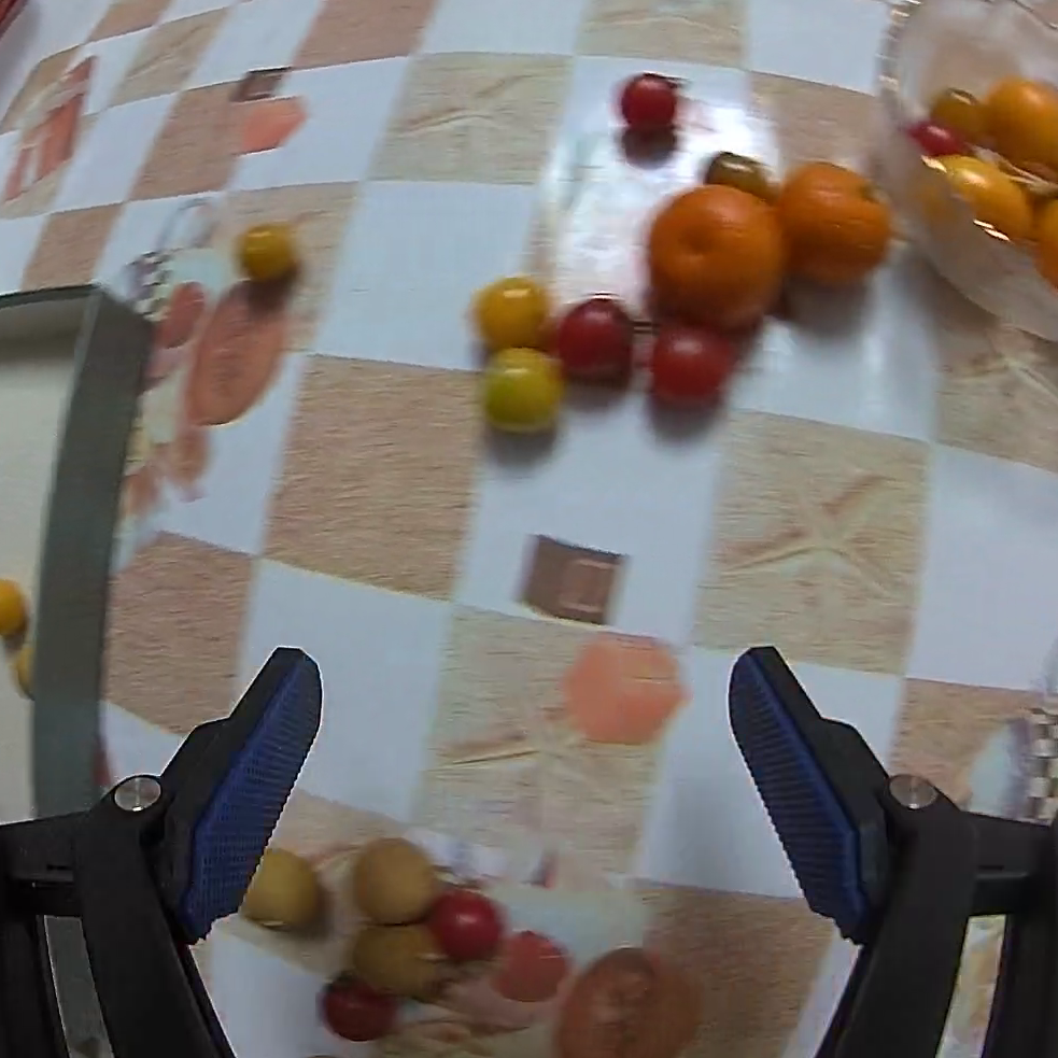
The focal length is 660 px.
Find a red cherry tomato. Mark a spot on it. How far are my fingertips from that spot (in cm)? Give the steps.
Where the fingertips would meet: at (528, 670), depth ≈ 12.9 cm
Red cherry tomato: at (595, 333), depth ≈ 16.6 cm
Forward = object depth − fingertip depth = 16.6 − 12.9 = 3.7 cm
Right of the fingertips ≈ 1.7 cm
Down from the fingertips ≈ -7.6 cm
Distance = √(forward² + right² + down²) = √(3.7² + 1.7² + (-7.6)²) = 8.6 cm
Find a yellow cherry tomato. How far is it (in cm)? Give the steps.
Position in the image: (512, 308)
Opposite edges: (474, 317), (546, 309)
Size in pixels = √((546 − 474)² + (317 − 309)²) = 72 px
True size ≈ 2.0 cm
Depth = focal length × true size ÷ size in pixels = 660 × 2.0 ÷ 72 = 18.3 cm
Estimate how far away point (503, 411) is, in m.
0.170
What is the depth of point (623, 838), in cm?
15.8
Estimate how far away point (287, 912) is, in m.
0.148
